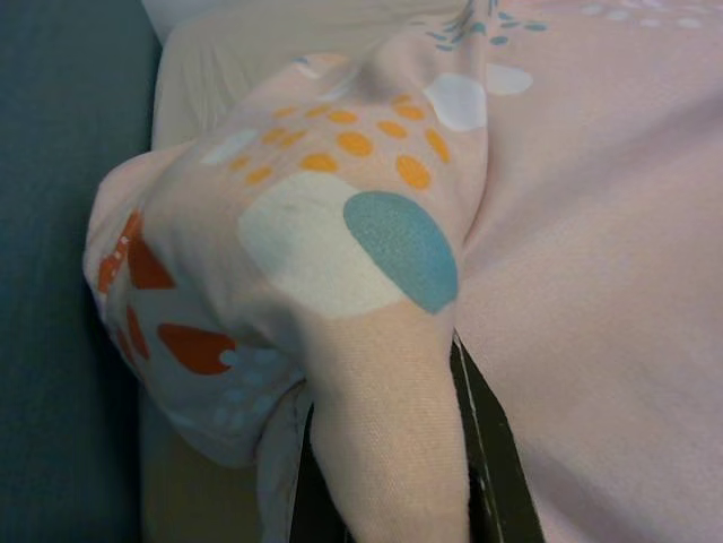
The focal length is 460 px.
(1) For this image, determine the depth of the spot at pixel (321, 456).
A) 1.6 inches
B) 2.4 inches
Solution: B
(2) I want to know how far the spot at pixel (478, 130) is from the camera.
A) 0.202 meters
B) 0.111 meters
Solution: B
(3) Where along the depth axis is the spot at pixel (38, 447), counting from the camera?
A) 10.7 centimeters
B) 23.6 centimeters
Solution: B
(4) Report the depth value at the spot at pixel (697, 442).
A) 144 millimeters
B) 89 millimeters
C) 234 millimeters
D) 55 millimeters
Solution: B
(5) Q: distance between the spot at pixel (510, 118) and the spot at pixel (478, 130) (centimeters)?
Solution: 2.0 centimeters
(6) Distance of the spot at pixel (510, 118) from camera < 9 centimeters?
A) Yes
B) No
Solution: B
